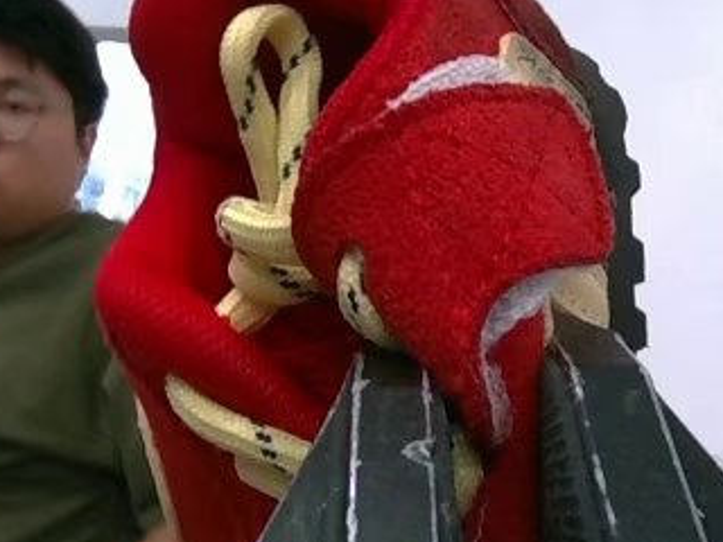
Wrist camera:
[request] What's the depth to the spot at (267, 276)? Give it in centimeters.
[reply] The spot at (267, 276) sits about 10.5 cm away.
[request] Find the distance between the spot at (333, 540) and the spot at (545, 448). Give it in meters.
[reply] 0.022 m
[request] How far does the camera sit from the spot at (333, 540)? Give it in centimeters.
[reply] The spot at (333, 540) sits about 6.5 cm away.
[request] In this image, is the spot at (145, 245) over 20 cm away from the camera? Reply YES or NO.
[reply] NO
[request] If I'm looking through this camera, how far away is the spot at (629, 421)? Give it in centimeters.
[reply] About 7.2 cm from the camera.
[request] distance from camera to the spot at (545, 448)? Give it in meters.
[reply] Roughly 0.077 m.
